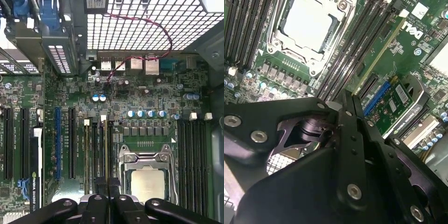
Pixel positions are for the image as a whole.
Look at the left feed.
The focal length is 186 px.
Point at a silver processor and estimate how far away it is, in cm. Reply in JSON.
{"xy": [147, 183], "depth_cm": 23.4}
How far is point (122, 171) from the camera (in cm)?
24.0
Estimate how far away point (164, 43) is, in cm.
19.5
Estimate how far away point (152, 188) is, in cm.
23.4
